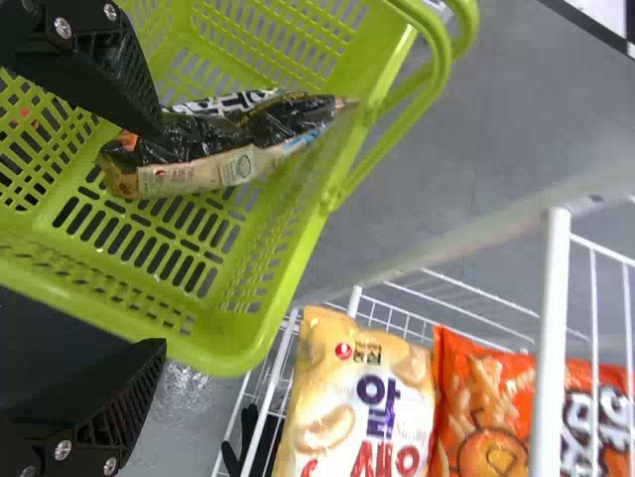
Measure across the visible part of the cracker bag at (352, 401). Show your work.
Actual size ≈ 14.1 cm
Endpoints: (293, 391), (433, 417)
Apparent size = √((433 − 293)² + (417 − 391)²) = 142 px
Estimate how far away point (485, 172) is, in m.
1.510
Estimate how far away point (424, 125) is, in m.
1.475
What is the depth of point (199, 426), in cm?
95.8
